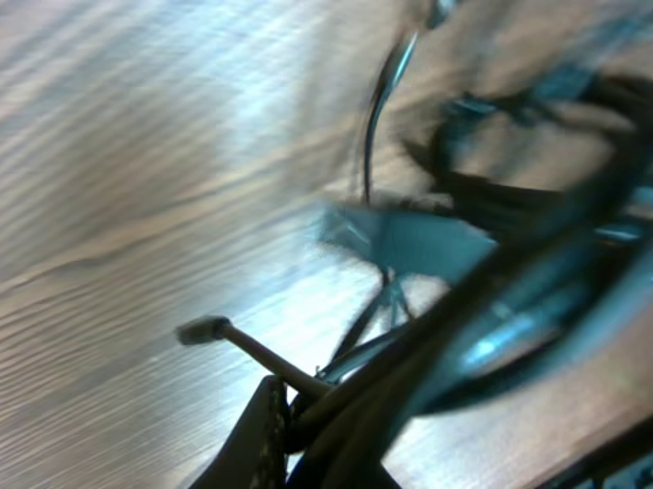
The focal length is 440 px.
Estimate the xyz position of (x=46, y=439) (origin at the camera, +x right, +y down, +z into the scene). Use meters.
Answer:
(-0.174, 0.122, 0.264)

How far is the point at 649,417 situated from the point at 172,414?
41.9 cm

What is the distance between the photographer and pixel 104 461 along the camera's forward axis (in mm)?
279

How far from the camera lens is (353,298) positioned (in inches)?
11.69

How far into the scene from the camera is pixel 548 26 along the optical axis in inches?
11.17

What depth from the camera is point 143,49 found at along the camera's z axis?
8.81 inches

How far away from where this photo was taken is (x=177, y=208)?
250 millimetres

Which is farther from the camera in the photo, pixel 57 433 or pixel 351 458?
pixel 57 433

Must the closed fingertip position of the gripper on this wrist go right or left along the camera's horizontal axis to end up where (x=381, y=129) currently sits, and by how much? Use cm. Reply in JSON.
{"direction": "right", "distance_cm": 3.9}

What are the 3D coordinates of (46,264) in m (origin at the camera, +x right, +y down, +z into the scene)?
(-0.156, 0.011, 0.238)

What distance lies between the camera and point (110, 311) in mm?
255

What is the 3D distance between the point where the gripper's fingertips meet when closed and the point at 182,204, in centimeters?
18.2

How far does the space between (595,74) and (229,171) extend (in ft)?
0.824

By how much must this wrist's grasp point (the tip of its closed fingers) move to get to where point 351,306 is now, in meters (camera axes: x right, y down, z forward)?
(0.022, 0.008, 0.203)

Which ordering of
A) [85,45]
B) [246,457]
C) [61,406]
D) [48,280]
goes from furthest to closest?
[61,406]
[48,280]
[85,45]
[246,457]

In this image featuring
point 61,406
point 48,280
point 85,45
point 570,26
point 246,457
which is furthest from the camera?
point 570,26

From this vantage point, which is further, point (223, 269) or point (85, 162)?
point (223, 269)

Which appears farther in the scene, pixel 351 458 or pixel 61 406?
pixel 61 406

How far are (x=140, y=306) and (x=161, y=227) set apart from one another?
50mm

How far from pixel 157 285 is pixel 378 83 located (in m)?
0.178

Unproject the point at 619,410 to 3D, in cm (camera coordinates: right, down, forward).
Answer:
(26.0, 14.8, 40.2)

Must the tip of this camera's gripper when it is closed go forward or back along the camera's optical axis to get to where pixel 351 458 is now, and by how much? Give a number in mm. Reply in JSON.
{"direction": "back", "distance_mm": 34}

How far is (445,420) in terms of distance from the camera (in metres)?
0.349

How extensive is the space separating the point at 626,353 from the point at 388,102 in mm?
303

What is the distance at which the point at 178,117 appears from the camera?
237 mm

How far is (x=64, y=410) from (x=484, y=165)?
0.310 meters

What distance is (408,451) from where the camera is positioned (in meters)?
0.348
